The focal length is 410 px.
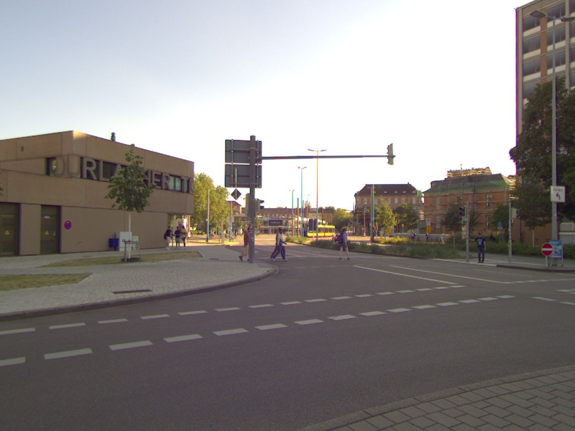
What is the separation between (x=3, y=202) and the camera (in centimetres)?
2190

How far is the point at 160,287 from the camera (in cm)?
984

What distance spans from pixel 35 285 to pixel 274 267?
28.0 ft

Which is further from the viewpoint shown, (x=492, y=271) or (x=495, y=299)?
(x=492, y=271)

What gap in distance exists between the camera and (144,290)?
9.53 m

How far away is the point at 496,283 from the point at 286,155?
12.2 metres

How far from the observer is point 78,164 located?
26056 mm

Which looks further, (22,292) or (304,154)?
(304,154)

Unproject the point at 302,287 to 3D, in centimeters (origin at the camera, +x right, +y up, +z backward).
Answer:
(39, -177, -1028)

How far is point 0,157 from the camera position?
28.1 m

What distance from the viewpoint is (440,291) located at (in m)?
9.88

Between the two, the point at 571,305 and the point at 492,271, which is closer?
the point at 571,305

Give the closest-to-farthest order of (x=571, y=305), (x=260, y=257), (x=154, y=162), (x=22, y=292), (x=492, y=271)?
(x=571, y=305) → (x=22, y=292) → (x=492, y=271) → (x=260, y=257) → (x=154, y=162)

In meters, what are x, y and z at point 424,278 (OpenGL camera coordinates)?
(4.17, -1.85, -12.50)

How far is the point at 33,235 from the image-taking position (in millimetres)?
23105

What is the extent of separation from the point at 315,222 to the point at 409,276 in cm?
4147

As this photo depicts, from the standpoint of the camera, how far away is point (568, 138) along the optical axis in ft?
131

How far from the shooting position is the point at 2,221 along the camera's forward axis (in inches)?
858

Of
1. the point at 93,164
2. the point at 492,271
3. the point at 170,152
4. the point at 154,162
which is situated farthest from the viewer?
the point at 170,152

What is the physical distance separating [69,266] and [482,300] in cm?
1473

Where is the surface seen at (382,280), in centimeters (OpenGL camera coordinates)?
(281, -184, -1206)

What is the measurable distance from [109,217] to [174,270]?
646 inches

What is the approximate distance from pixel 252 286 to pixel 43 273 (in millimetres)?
8389
